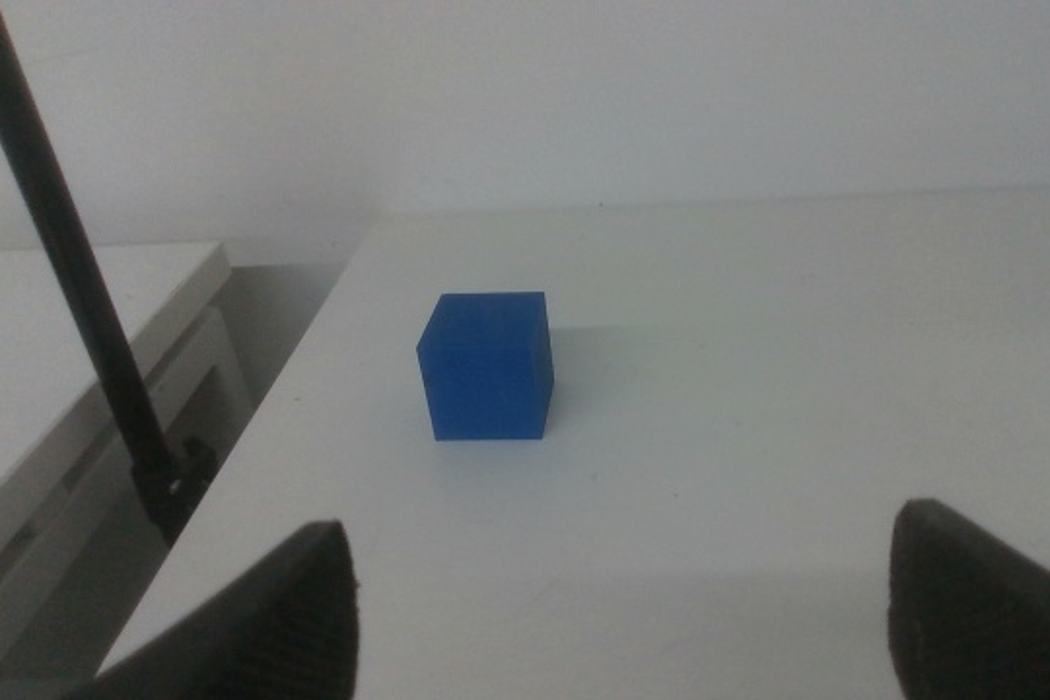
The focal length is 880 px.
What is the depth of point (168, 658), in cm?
8.4
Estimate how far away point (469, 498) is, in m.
0.36
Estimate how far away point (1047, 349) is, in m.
0.43
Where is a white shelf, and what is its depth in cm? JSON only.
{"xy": [39, 360], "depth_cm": 48.7}
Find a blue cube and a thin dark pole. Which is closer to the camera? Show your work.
Blue cube: at (489, 366), depth ≈ 36.8 cm
Thin dark pole: at (78, 292), depth ≈ 41.4 cm
Compare the depths: 36.8 < 41.4
Answer: blue cube
